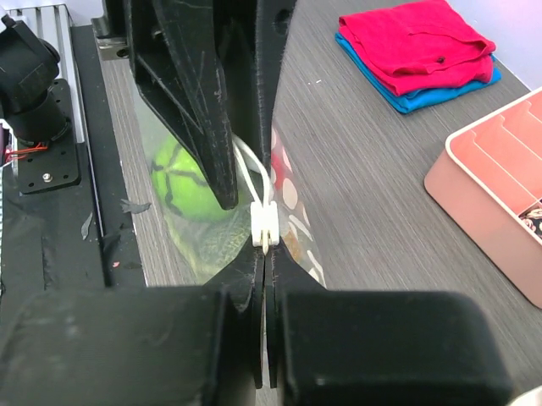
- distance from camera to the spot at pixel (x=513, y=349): 14 inches
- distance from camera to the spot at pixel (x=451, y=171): 16 inches
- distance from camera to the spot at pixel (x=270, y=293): 3 inches
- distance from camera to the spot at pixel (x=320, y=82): 22 inches
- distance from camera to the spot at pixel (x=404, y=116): 21 inches
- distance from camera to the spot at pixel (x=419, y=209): 18 inches
